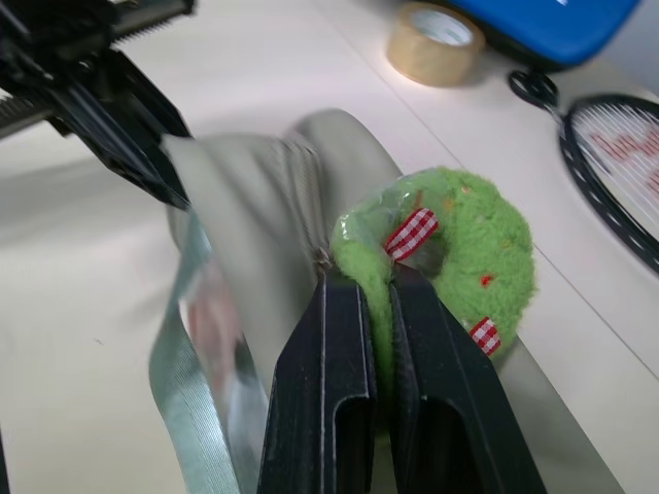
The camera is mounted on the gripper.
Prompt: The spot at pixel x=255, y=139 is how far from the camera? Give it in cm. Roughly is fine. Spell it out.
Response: thirteen centimetres

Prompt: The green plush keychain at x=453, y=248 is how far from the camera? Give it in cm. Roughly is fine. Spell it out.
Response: ten centimetres

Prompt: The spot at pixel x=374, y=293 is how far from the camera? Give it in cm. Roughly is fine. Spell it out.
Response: eight centimetres

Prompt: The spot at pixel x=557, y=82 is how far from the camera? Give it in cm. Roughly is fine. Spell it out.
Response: fifty centimetres

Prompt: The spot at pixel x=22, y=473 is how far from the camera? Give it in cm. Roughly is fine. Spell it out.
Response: twenty centimetres

